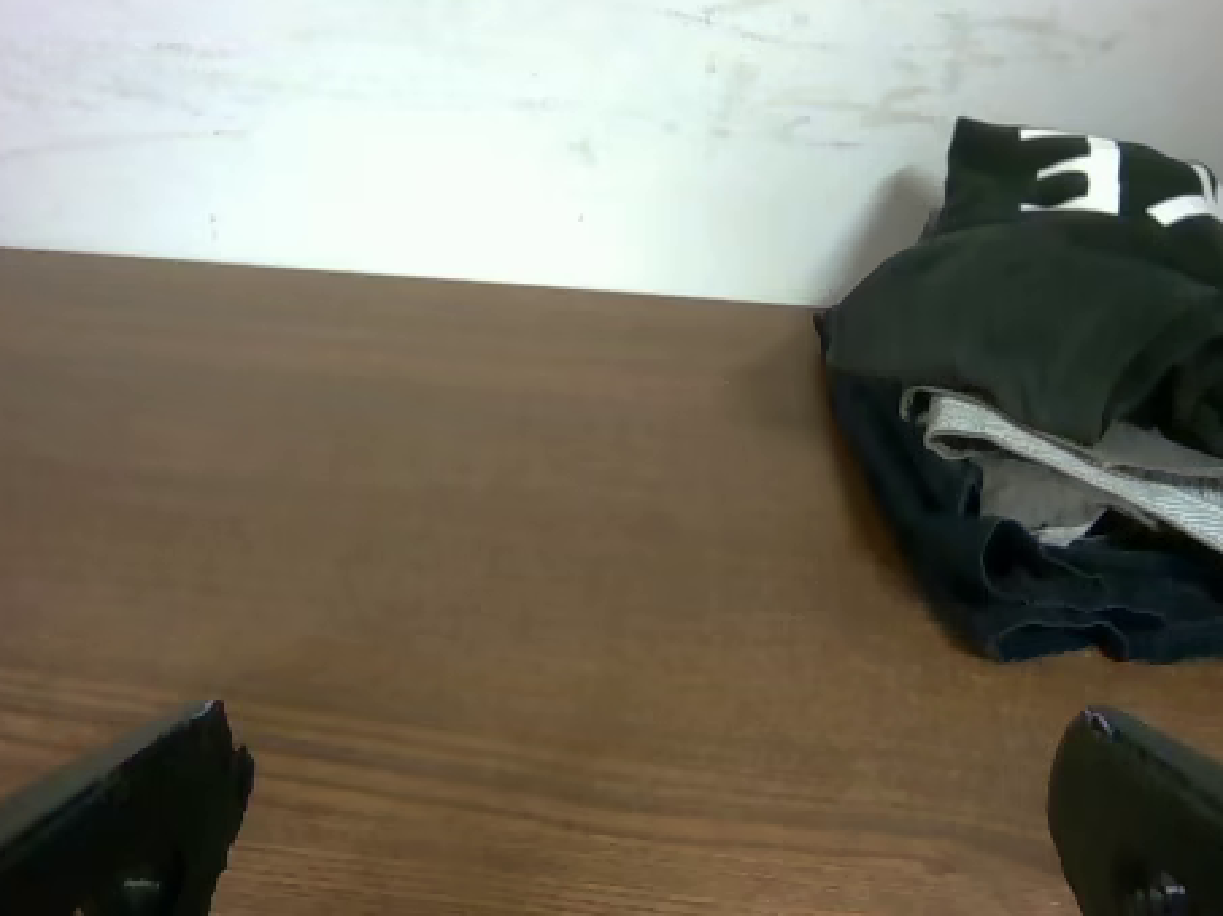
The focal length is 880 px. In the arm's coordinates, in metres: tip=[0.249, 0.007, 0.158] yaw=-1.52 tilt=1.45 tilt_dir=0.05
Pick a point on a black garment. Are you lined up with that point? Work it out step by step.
Black garment: at (1105, 295)
Spot straight below the gripper: below the image
Gap right in the image ~ 0.192 m
Gap up in the image ~ 0.280 m
Image right, in the arm's axes = (cos(yaw), sin(yaw)) = (cos(-1.52), sin(-1.52)) = (0.051, -0.999)
Image up, in the arm's axes = (-sin(yaw), cos(yaw)) = (0.999, 0.051)
Move = gap right * image right + gap up * image up = 0.192 * (0.051, -0.999) + 0.280 * (0.999, 0.051) = (0.290, -0.178) m
Target = tip + move = (0.249, 0.007) + (0.290, -0.178) = (0.539, -0.171) m
Distance to move = sqrt(0.290**2 + (-0.178)**2) = 0.340 m
Lined up (within 0.02 m)? 0.340 >= 0.02, so no
